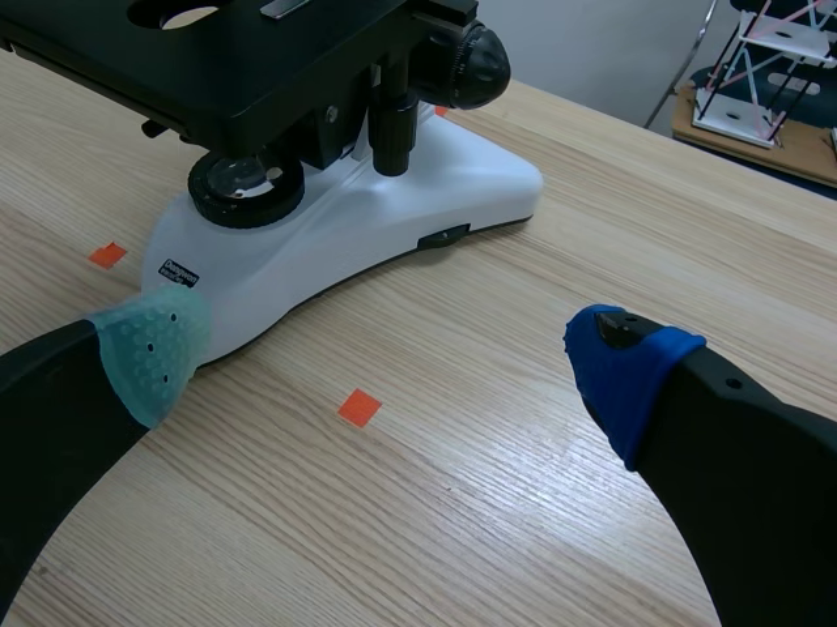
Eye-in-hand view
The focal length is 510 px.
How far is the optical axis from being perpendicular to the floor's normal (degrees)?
55°
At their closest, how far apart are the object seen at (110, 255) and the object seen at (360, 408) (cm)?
19.5cm
